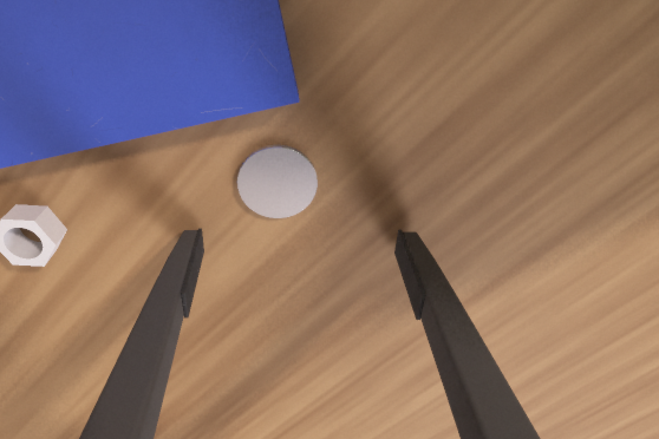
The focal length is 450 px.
TCP correction for the tile seen at (x=89, y=20) (mm): 49 to the left / 66 up
required end effector move to reach point (x=644, y=23) (mm): 83 to the right / 63 up / 5 forward
alignment offset from the gripper axis to the nut seen at (x=23, y=244) (mm): 84 to the left / 0 down
hand move to the coin seen at (x=276, y=181) (mm): 7 to the left / 21 up / 0 forward
